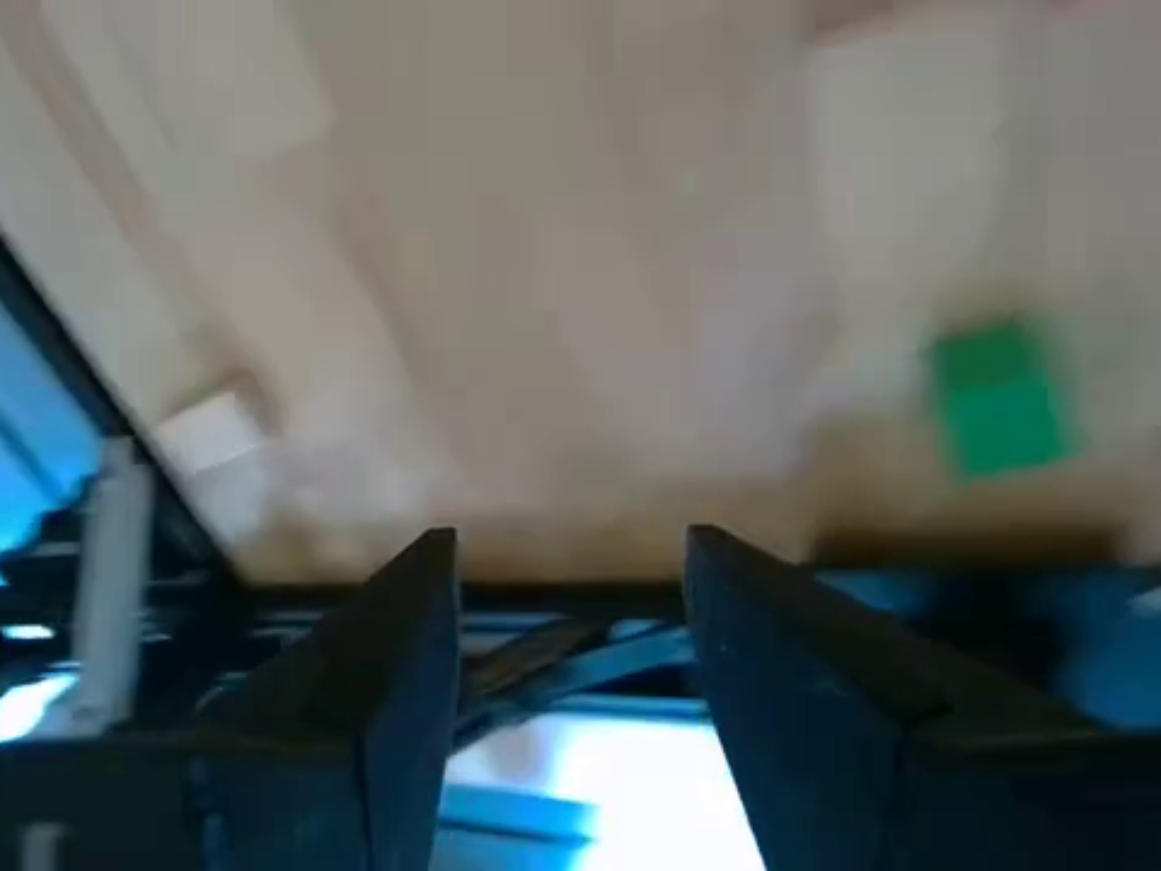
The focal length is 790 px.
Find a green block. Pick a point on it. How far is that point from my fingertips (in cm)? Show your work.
Where the fingertips would meet: pixel (580, 563), depth ≈ 10.9 cm
Green block: pixel (997, 395), depth ≈ 22.1 cm
Forward = object depth - fingertip depth = 22.1 - 10.9 = 11.2 cm
Right of the fingertips ≈ 12.9 cm
Down from the fingertips ≈ -2.8 cm
Distance = √(forward² + right² + down²) = √(11.2² + 12.9² + (-2.8)²) = 17.3 cm
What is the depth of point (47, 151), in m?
0.32
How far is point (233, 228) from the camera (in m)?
0.31
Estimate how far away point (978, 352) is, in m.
0.23
